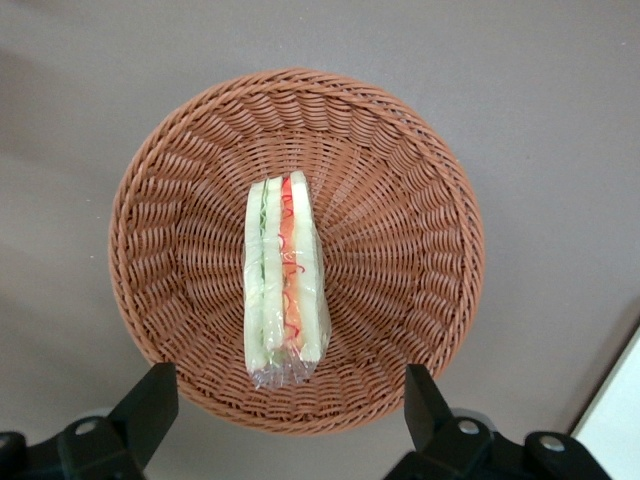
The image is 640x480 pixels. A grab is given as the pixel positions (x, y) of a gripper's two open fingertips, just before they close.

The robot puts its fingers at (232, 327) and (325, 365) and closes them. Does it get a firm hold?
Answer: Yes

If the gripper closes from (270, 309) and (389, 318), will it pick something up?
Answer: No

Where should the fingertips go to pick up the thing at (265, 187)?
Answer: [[230, 315], [337, 289]]

